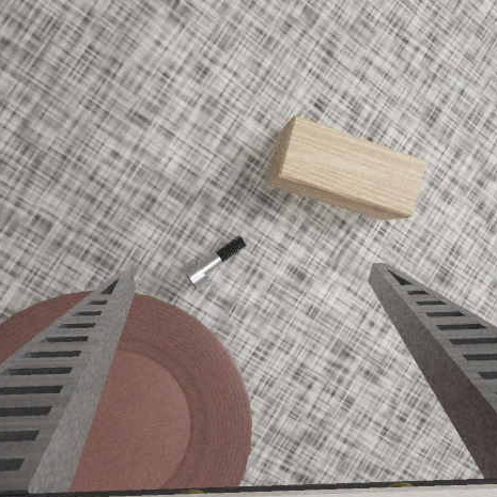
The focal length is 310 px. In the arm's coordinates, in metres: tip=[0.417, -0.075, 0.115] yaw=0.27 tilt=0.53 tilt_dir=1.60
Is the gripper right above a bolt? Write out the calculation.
Bolt: at (212, 262)
Going straight down, the gripper lands at: (225, 262)
Gap right in the picture ≈ -0.011 m
Gap up in the picture ≈ 0.001 m
Picture right, in the arm's axes = (cos(yaw), sin(yaw)) = (cos(0.27), sin(0.27)) = (0.964, 0.267)
Picture up, in the arm's axes = (-sin(yaw), cos(yaw)) = (-0.267, 0.964)
Move = gap right * picture right + gap up * picture up = -0.011 * (0.964, 0.267) + 0.001 * (-0.267, 0.964) = (-0.011, -0.002) m
Target = tip + move = (0.417, -0.075) + (-0.011, -0.002) = (0.406, -0.077) m
Distance to move = sqrt((-0.011)^2 + (-0.002)^2) = 0.011 m
Lined up (within 0.02 m)? 0.011 < 0.02, so yes
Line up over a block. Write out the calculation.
Block: at (345, 170)
Going straight down, the gripper lands at: (225, 262)
Gap right in the picture ≈ 0.071 m
Gap up in the picture ≈ 0.055 m
Picture right, in the arm's axes = (cos(yaw), sin(yaw)) = (cos(0.27), sin(0.27)) = (0.964, 0.267)
Picture up, in the arm's axes = (-sin(yaw), cos(yaw)) = (-0.267, 0.964)
Move = gap right * picture right + gap up * picture up = 0.071 * (0.964, 0.267) + 0.055 * (-0.267, 0.964) = (0.054, 0.072) m
Target = tip + move = (0.417, -0.075) + (0.054, 0.072) = (0.471, -0.003) m
Distance to move = sqrt(0.054^2 + 0.072^2) = 0.090 m
Lined up already (within 0.02 m)? 0.090 >= 0.02, so no
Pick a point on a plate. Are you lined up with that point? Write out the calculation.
Plate: at (146, 399)
Going straight down, the gripper lands at: (225, 262)
Gap right in the picture ≈ -0.057 m
Gap up in the picture ≈ -0.089 m
Picture right, in the arm's axes = (cos(yaw), sin(yaw)) = (cos(0.27), sin(0.27)) = (0.964, 0.267)
Picture up, in the arm's axes = (-sin(yaw), cos(yaw)) = (-0.267, 0.964)
Move = gap right * picture right + gap up * picture up = -0.057 * (0.964, 0.267) + (-0.089) * (-0.267, 0.964) = (-0.031, -0.101) m
Target = tip + move = (0.417, -0.075) + (-0.031, -0.101) = (0.386, -0.176) m
Distance to move = sqrt((-0.031)^2 + (-0.101)^2) = 0.106 m
Lined up (within 0.02 m)? 0.106 >= 0.02, so no
